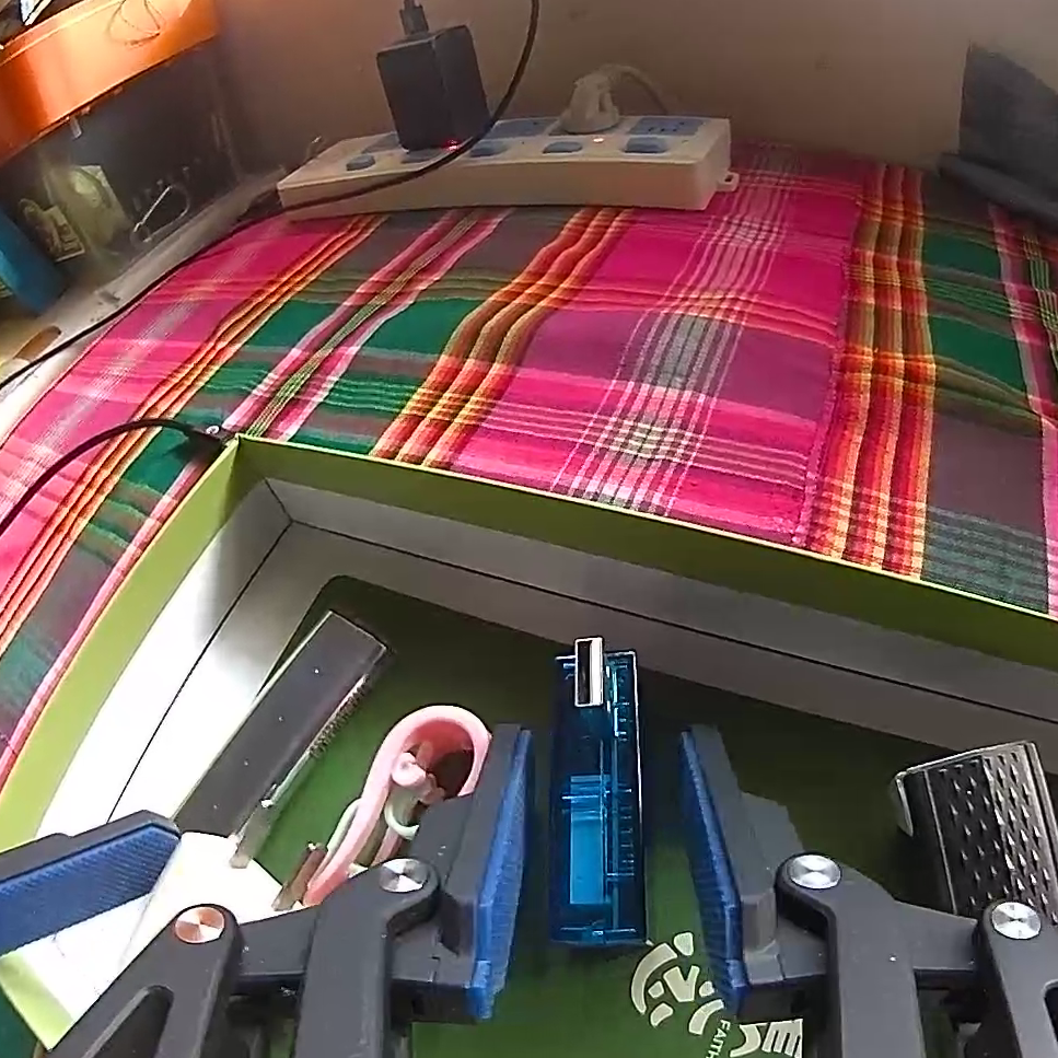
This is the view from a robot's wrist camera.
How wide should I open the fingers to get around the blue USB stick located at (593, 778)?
0.015 meters.
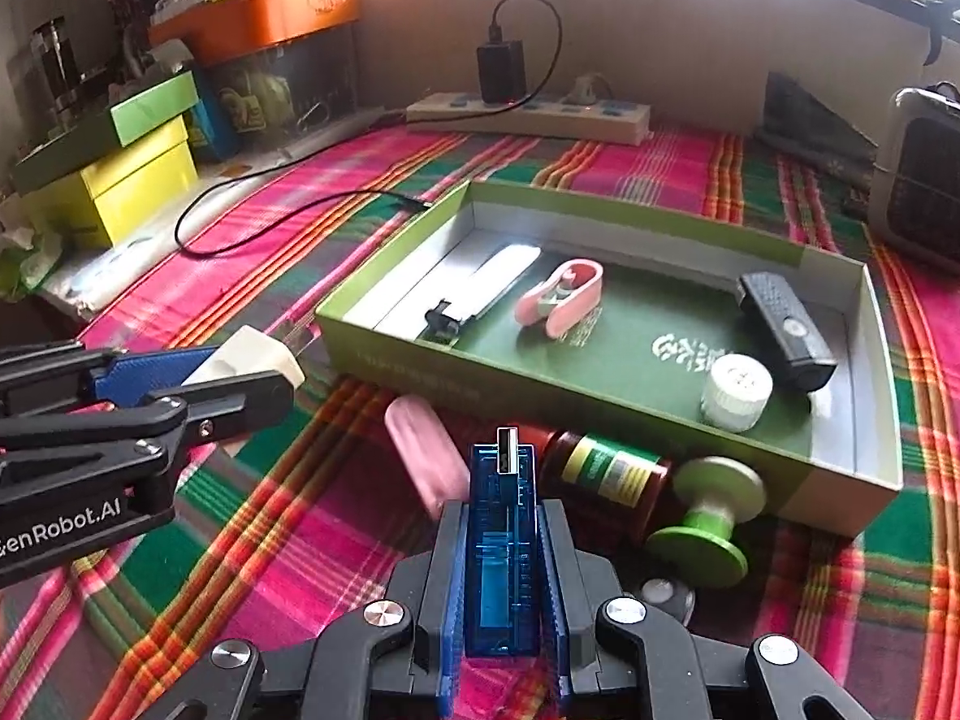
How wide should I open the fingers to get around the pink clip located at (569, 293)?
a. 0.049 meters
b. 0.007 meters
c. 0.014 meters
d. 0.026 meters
d. 0.026 meters
